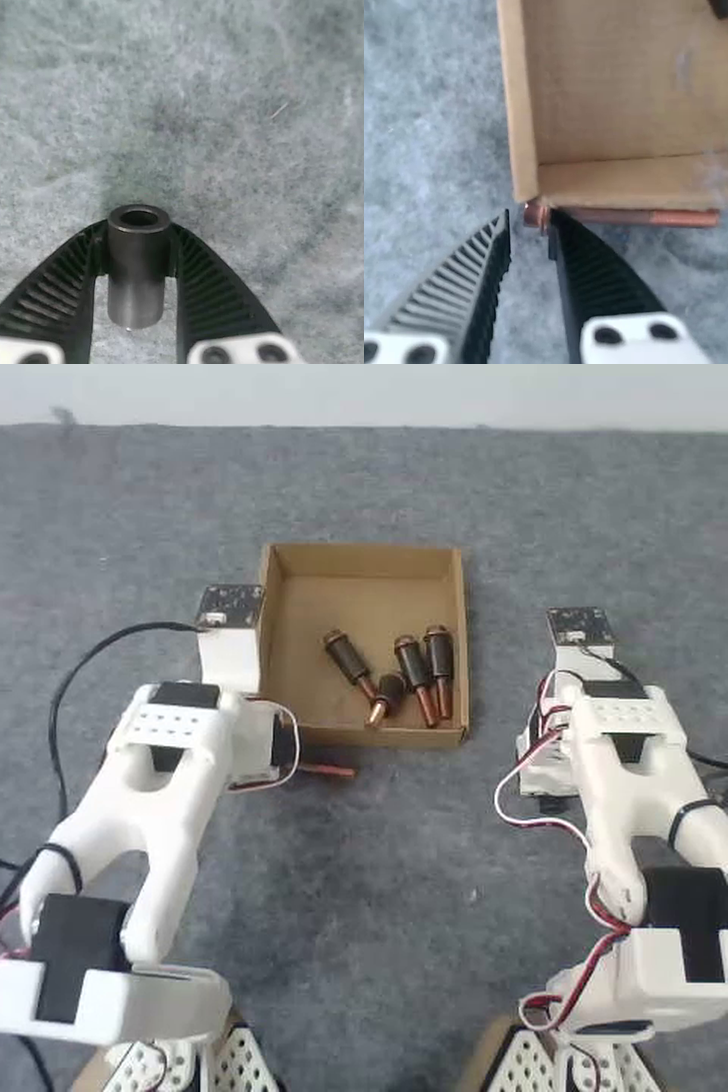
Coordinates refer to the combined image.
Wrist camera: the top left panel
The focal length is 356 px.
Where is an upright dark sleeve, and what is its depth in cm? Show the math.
Pixel: (138, 273)
Endpoints: (140, 204), (140, 328)
Apparent span = 328 - 204 = 124 px
True span ≈ 3.9 cm
Depth = focal length × true span / apparent span = 356 × 3.9 / 124 = 11.2 cm
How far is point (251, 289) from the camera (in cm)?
13.0
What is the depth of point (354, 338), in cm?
13.7
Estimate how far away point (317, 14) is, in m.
0.098
